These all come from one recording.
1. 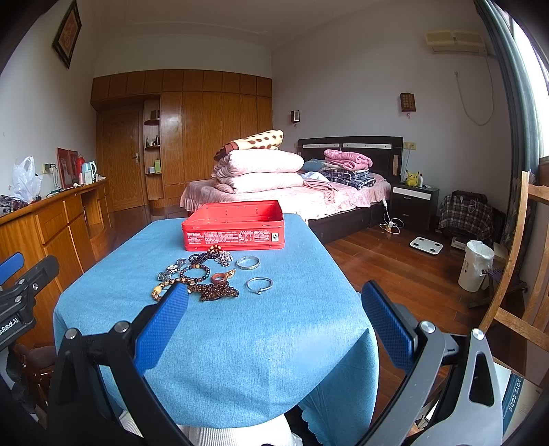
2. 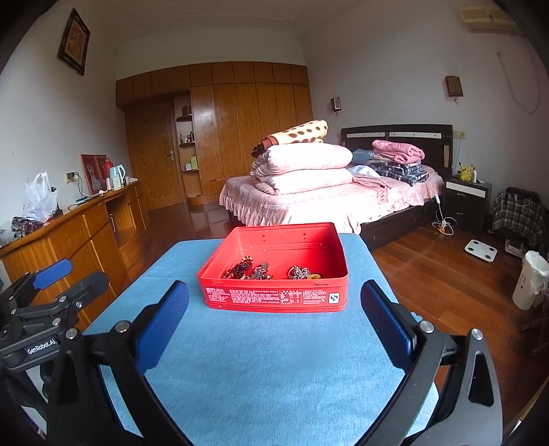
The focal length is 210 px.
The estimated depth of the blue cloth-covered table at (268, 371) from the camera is 0.2 m.
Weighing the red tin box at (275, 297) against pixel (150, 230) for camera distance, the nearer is the red tin box at (275, 297).
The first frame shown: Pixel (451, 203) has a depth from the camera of 1.6 m.
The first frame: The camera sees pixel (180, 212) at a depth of 3.1 m.
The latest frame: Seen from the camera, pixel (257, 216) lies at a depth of 1.4 m.
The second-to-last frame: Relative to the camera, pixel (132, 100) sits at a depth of 2.6 m.
